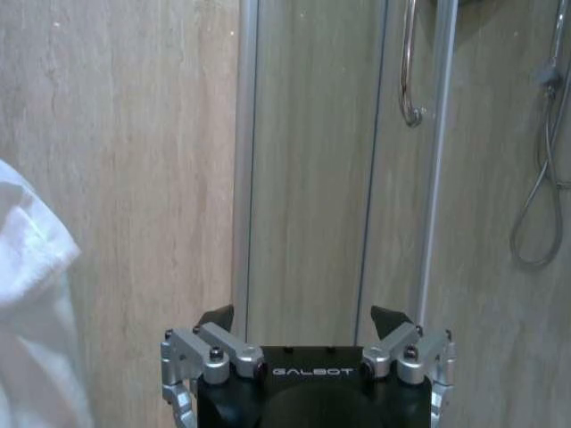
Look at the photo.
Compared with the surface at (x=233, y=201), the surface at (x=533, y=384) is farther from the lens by one hundred ninety-five millimetres.
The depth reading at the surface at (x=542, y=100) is eight hundred seventy-nine millimetres.
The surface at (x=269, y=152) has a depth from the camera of six hundred sixty-one millimetres.
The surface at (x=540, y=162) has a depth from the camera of eight hundred eighty-nine millimetres.
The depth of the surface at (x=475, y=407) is one thousand fifty-five millimetres.
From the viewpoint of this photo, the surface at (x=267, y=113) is six hundred sixty millimetres away.
